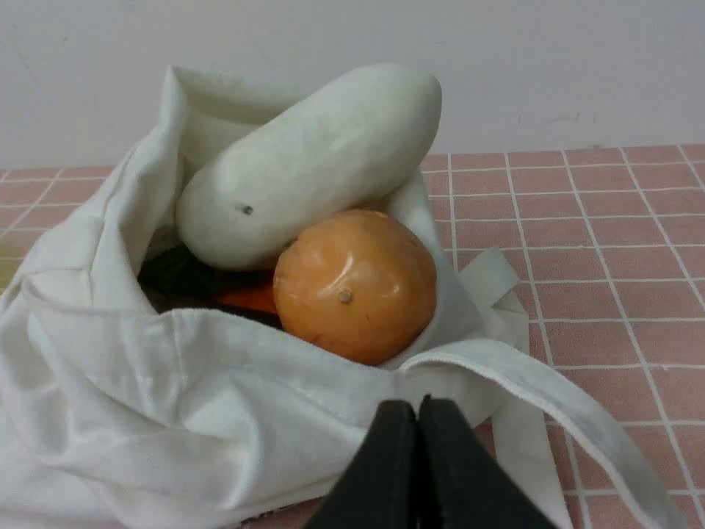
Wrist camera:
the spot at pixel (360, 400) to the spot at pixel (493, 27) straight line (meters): 0.383
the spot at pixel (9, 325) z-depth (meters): 0.238
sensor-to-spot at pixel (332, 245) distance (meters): 0.253
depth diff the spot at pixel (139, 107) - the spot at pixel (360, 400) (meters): 0.350
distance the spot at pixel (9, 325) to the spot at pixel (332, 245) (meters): 0.115
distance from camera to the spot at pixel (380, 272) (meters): 0.244
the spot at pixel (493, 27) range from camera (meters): 0.518
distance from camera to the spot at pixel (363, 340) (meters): 0.249
